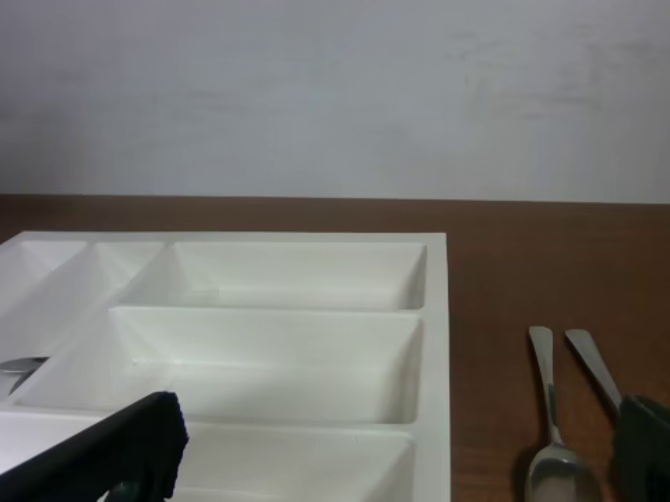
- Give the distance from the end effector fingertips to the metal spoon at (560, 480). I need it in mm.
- That's about 214 mm.
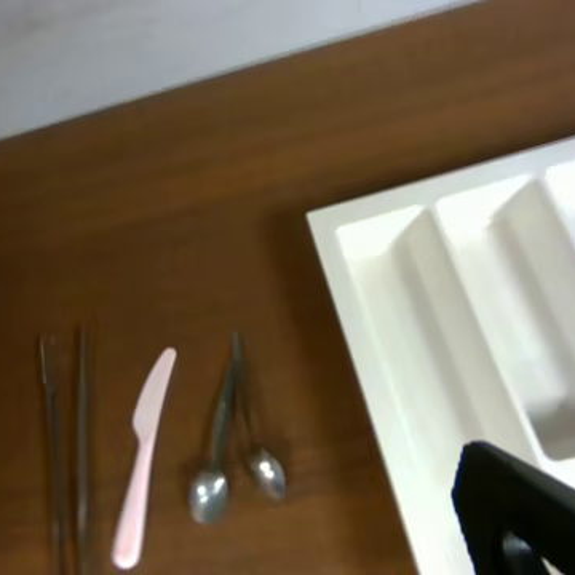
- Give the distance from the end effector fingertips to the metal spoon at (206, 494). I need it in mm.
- That's about 332 mm.
